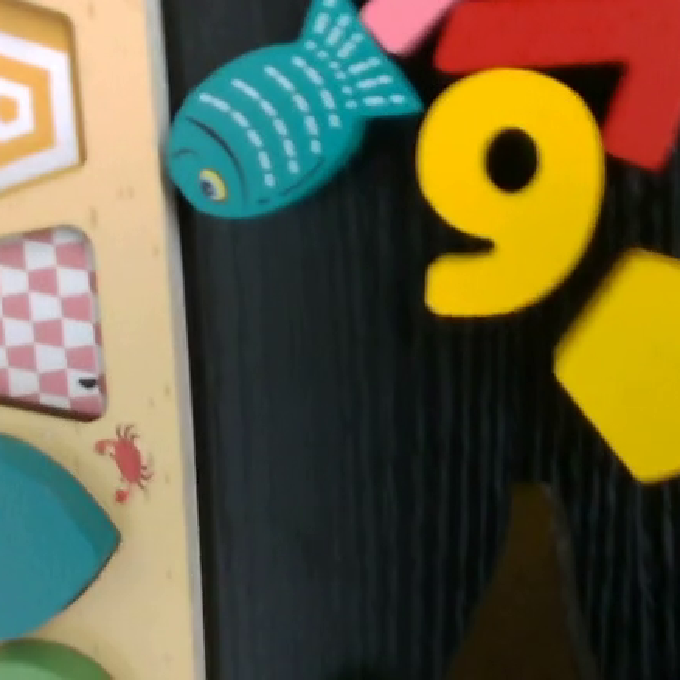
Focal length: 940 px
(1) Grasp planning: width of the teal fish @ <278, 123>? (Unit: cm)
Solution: 2.3 cm.
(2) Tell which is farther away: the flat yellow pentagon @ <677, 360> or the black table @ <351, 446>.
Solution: The black table.
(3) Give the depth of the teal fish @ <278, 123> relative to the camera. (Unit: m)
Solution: 0.145 m.
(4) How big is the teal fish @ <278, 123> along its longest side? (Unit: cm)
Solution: 3.8 cm.
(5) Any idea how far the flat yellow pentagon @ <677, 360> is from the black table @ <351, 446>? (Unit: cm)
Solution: 5.8 cm.
